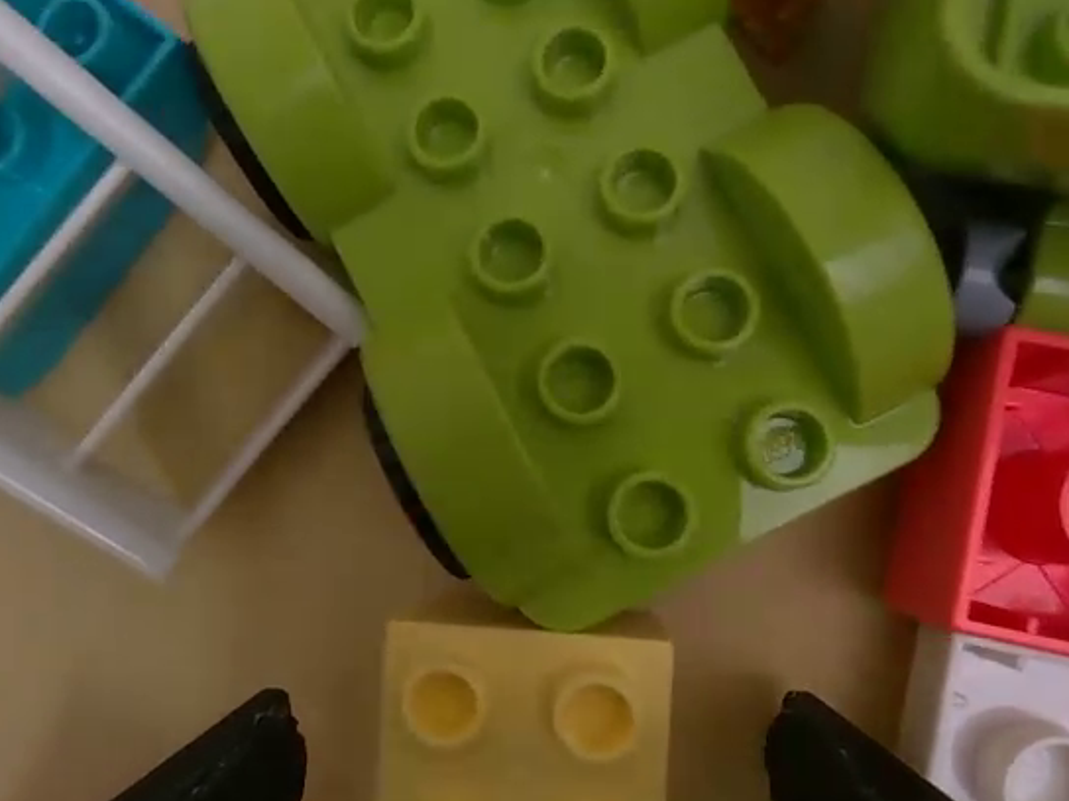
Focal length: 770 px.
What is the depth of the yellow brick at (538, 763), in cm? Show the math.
Real span ≈ 3.3 cm
Edge pixels: (378, 755), (666, 771)
Span in the image = sqrt((666 - 378)^2 + (771 - 755)^2) = 288 px
Depth = focal length * real span / span in the image = 770 * 3.3 / 288 = 8.8 cm
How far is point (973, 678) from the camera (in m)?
0.089
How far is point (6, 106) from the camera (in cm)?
9.3
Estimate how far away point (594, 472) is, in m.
0.087
